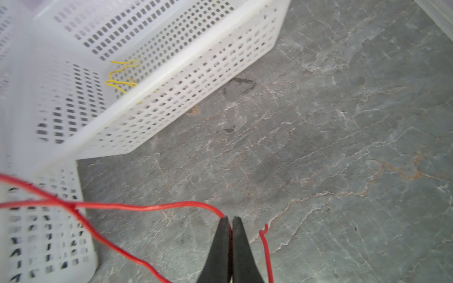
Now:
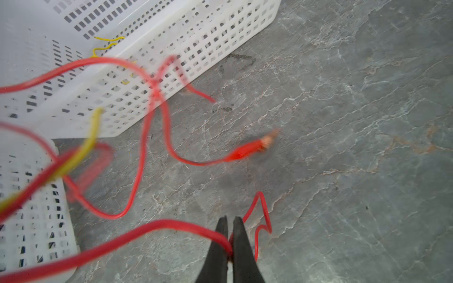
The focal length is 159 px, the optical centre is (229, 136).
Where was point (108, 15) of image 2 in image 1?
[122, 39]
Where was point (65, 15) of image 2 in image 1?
[84, 41]
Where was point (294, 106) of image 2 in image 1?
[291, 130]
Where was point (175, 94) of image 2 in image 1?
[183, 114]
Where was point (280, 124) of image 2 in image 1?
[277, 147]
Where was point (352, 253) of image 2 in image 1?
[341, 271]
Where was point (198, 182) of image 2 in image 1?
[202, 198]
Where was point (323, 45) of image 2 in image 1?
[318, 72]
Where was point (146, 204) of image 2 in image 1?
[155, 216]
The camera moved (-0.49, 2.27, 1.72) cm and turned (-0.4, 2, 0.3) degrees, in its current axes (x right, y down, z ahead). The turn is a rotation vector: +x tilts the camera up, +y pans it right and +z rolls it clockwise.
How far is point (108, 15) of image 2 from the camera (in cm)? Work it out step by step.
Same point in image 1: (122, 39)
Lens distortion: small, but non-square pixels can throw off triangulation
Estimated depth ≈ 27.2 cm
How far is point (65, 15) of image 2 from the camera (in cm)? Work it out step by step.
Same point in image 1: (84, 41)
Lens distortion: small, but non-square pixels can throw off triangulation
Estimated depth ≈ 25.1 cm
